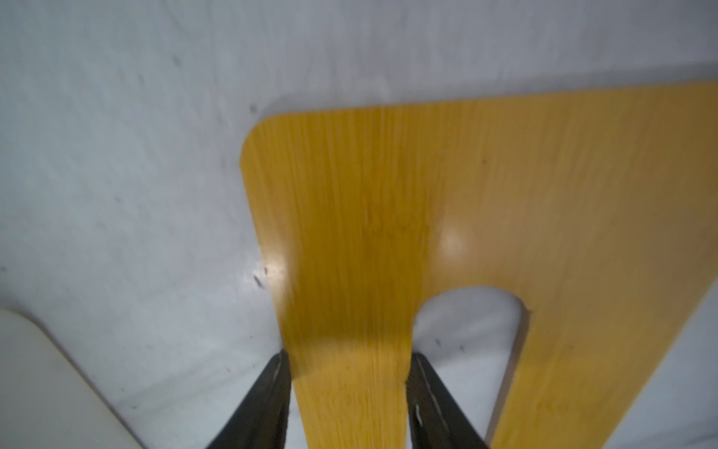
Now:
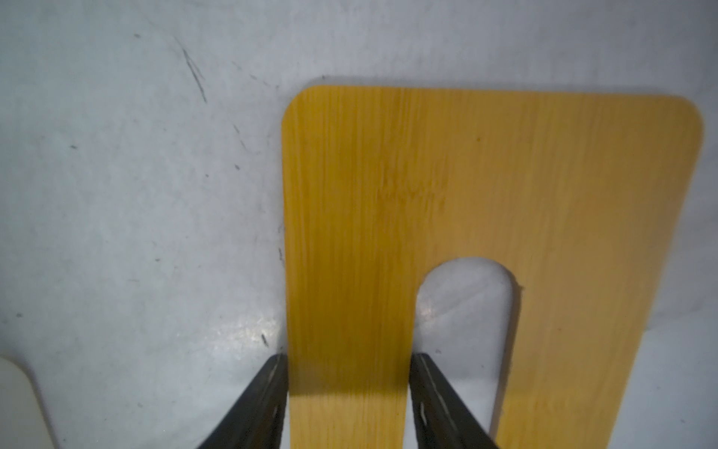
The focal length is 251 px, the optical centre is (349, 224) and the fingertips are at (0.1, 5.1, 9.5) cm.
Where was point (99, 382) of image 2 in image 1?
[104, 328]
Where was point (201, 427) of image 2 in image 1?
[214, 364]
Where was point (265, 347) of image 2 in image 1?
[260, 289]
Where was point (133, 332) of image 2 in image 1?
[121, 281]
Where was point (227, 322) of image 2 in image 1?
[215, 266]
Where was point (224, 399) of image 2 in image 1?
[229, 340]
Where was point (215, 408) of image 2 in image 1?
[223, 348]
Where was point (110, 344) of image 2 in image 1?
[102, 293]
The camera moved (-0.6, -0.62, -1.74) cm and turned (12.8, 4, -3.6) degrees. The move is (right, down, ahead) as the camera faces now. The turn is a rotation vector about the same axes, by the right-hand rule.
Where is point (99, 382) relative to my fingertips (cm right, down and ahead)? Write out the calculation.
Match in image 1: (104, 328)
Lens distortion: small
Without the rotation = (104, 328) rotated by (-12.8, -4, 3.6) degrees = (21, 394)
Parallax in x = 21 - 99 = -78 px
Pixels from centre = 21 - 349 = -328 px
Depth = (focal length · move right - pixels from centre · move ahead) / parallax = (251 · (-0.6) - (-328) · (-1.74)) / (-78) = (-150.6 - 570.72) / (-78) = -721.32 / (-78) = 9.2 cm
Right of the camera ≈ -9.2 cm
Down from the camera ≈ 5.5 cm
From the fingertips = (right, down, depth) - fingertips = (-9.2, 5.5, 9.2) - (0.1, 5.1, 9.5) = (-9.3, 0.4, -0.3) cm
Between the fingers? no
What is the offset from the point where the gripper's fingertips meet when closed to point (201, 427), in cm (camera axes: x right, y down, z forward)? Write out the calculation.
Match in image 1: (214, 364)
Lens distortion: small
Without the rotation = (214, 364) rotated by (-12.8, -4, 3.6) degrees = (151, 447)
Parallax in x = 151 - 201 = -50 px
Pixels from centre = 151 - 349 = -198 px
Depth = (focal length · move right - pixels from centre · move ahead) / parallax = (251 · (-0.6) - (-198) · (-1.74)) / (-50) = (-150.6 - 344.52) / (-50) = -495.12 / (-50) = 9.9 cm
Right of the camera ≈ -5.9 cm
Down from the camera ≈ 7.5 cm
From the fingertips = (right, down, depth) - fingertips = (-5.9, 7.5, 9.9) - (0.1, 5.1, 9.5) = (-6.0, 2.4, 0.4) cm
Between the fingers? no
